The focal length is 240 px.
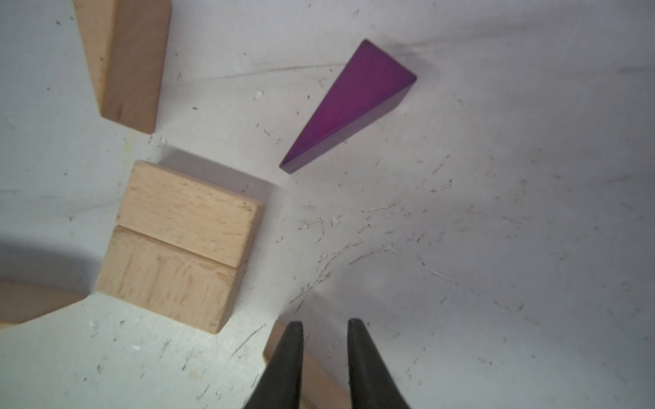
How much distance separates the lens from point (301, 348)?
90mm

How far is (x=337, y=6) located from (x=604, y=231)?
0.591ft

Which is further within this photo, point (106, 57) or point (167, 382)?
point (167, 382)

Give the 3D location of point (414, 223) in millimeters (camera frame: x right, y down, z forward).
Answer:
(46, 9, 126)

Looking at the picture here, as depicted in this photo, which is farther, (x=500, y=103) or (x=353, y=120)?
(x=500, y=103)

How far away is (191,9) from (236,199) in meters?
0.100

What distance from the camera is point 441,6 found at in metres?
0.126

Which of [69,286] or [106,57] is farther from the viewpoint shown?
[69,286]

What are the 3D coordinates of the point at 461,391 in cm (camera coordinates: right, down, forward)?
(6.9, 9.0, 12.6)

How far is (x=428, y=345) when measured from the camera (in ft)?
0.413

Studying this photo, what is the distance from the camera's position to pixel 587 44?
0.129m

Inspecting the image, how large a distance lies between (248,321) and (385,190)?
96 millimetres

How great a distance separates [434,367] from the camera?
126 millimetres

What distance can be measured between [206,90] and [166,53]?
2.8 centimetres

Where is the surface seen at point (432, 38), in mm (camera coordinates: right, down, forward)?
(56, -83, 126)

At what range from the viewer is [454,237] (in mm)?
126

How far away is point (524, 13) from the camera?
0.419 ft

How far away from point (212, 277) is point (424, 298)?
0.106m

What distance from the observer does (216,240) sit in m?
0.108

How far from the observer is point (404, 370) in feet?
0.412

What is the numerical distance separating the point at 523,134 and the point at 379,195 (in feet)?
0.271
